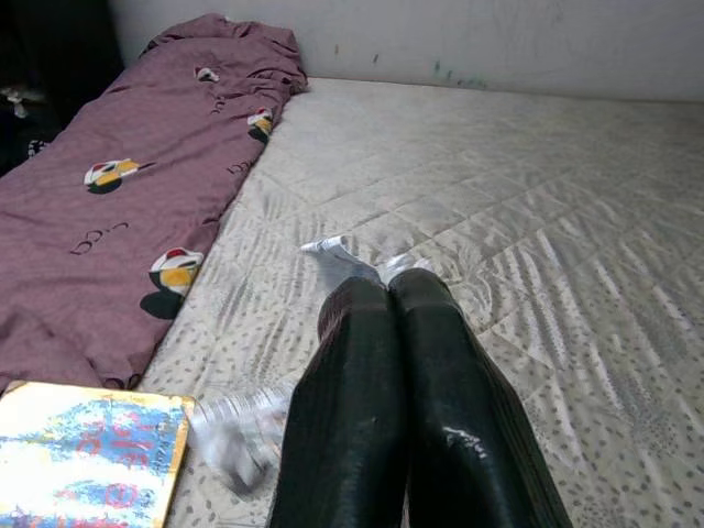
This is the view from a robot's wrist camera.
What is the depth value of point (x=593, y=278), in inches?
26.8in, roughly.

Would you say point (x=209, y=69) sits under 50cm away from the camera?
No

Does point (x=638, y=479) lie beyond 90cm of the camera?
No

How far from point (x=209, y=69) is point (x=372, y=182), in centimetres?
The distance is about 60.2cm.

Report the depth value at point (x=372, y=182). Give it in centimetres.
Approximately 87.7cm.

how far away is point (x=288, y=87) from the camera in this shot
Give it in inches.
Roughly 46.8in from the viewpoint.

